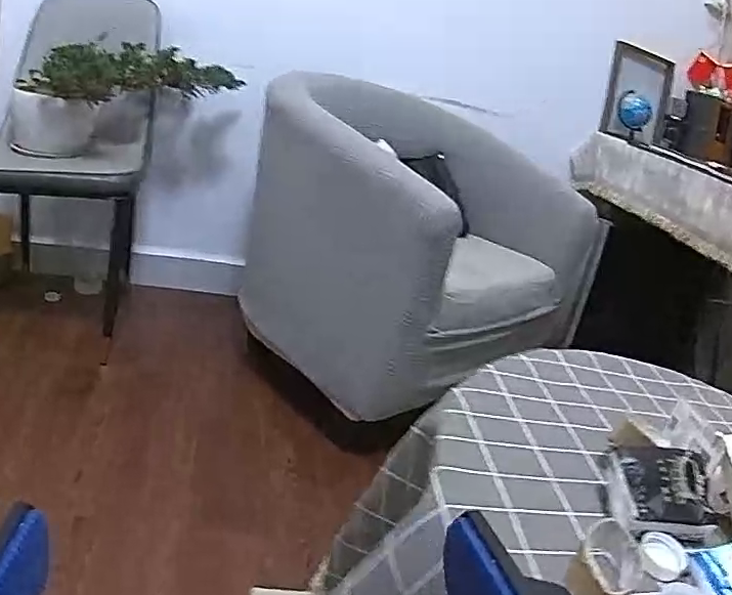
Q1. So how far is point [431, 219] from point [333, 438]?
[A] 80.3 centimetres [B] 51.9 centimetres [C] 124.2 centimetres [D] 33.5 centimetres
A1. B

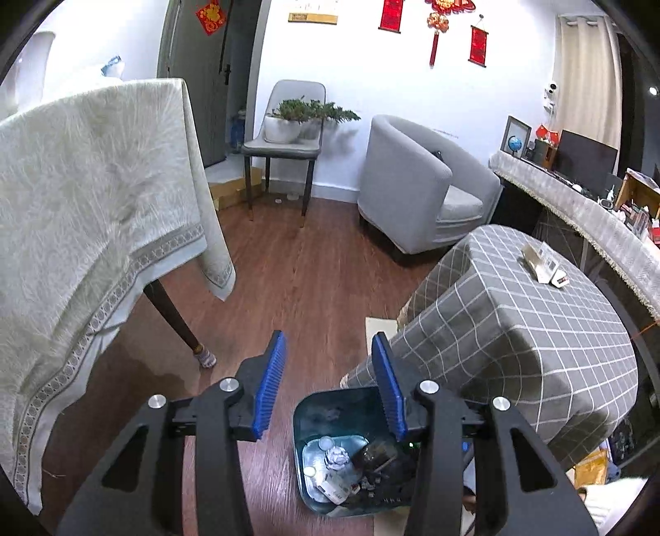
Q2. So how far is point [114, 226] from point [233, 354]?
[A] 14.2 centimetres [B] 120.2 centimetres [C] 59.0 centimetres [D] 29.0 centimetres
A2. C

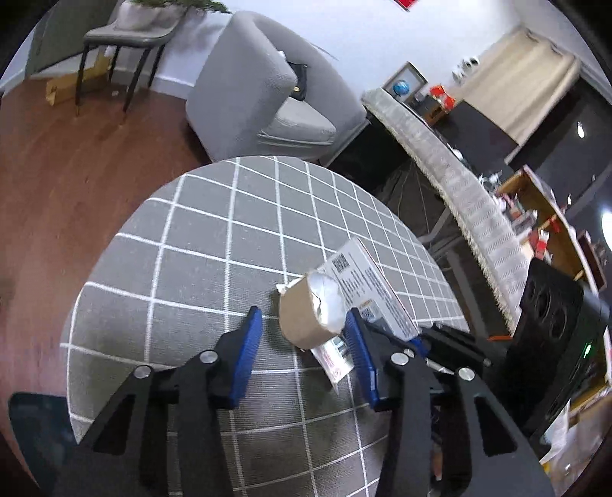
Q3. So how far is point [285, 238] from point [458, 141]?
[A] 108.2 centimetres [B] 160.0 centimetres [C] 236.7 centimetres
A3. B

